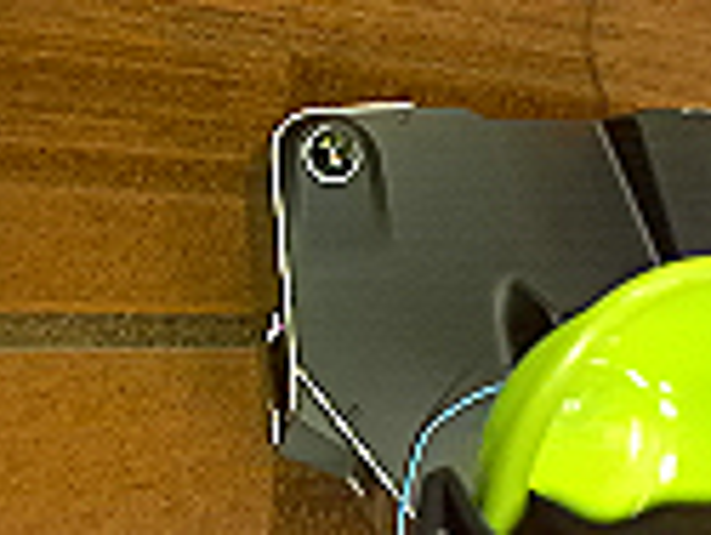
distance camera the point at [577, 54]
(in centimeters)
92.8cm
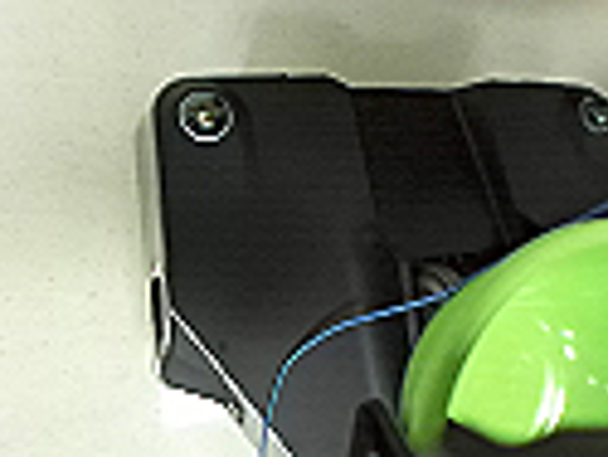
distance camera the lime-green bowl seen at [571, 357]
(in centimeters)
15.7cm
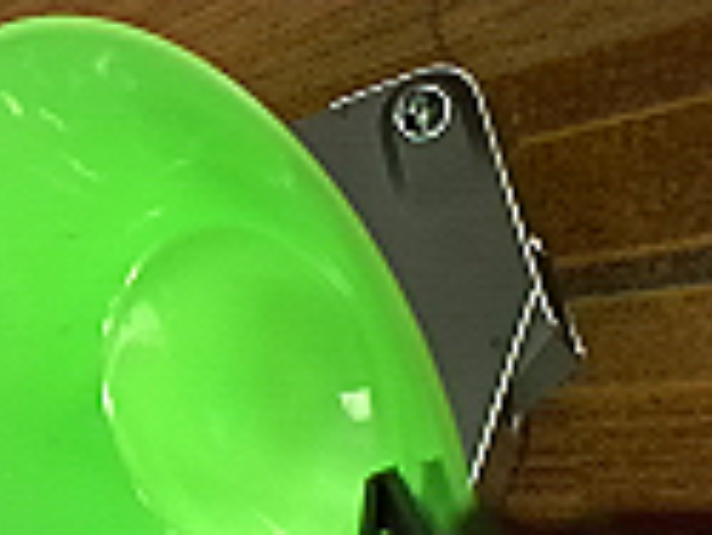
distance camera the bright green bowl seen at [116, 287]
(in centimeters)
18.0cm
